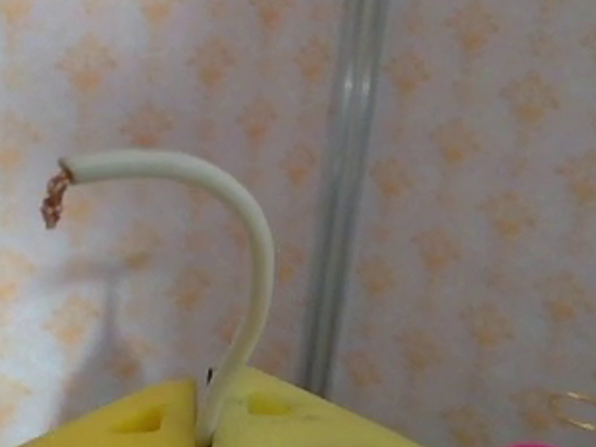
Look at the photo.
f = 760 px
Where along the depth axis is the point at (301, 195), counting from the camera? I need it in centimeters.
89.8
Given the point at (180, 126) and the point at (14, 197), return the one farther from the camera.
point at (180, 126)
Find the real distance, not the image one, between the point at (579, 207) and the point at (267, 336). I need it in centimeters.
38.5
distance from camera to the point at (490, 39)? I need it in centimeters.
77.4
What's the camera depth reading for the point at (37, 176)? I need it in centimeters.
63.5
